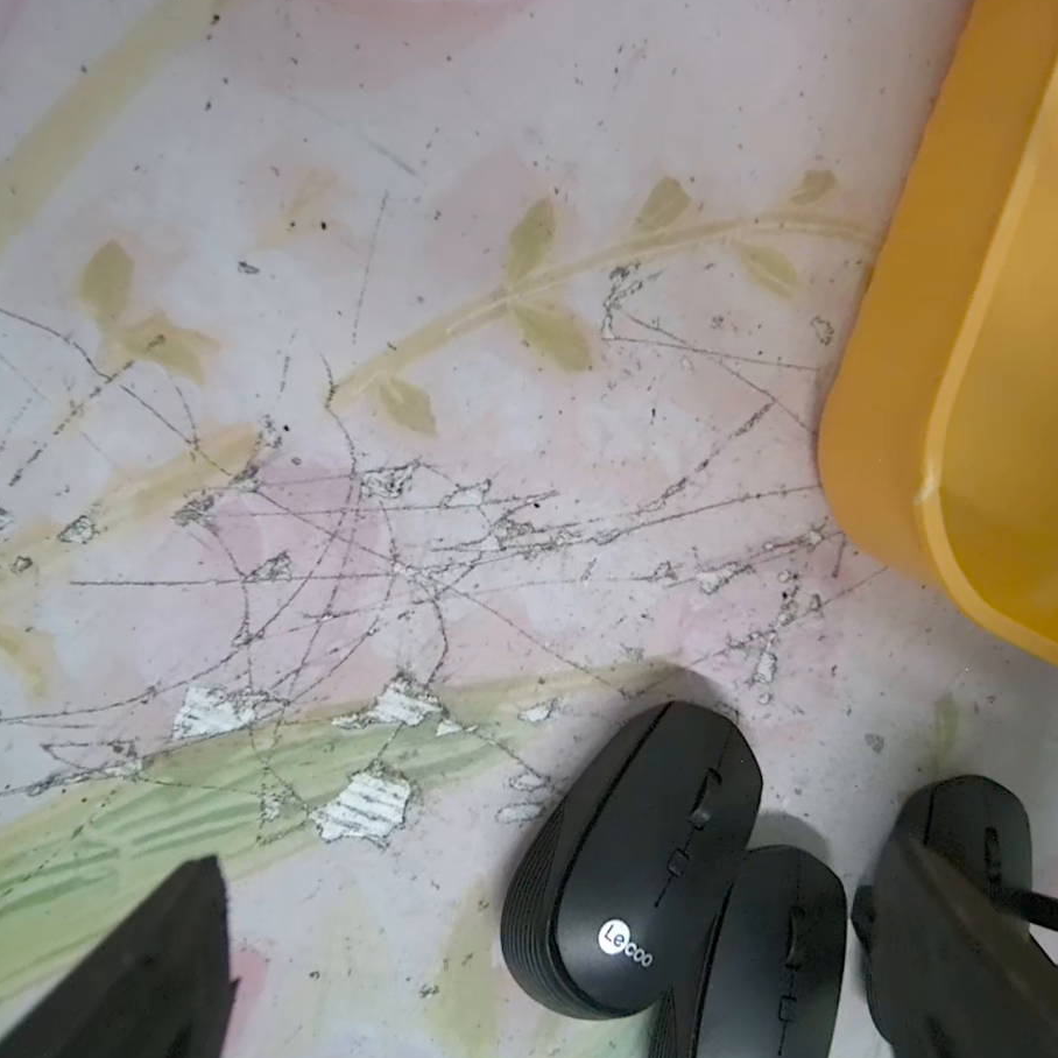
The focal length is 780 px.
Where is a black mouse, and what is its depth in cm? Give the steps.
Location: (623, 873)
Endpoints: (549, 817), (719, 905)
Apparent span = √((719 - 549)² + (905 - 817)²) = 191 px
Actual span ≈ 5.9 cm
Depth = focal length · actual span / apparent span = 780 · 5.9 / 191 = 24.1 cm
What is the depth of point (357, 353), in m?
0.221
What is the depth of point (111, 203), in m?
0.200
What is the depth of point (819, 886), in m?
0.266
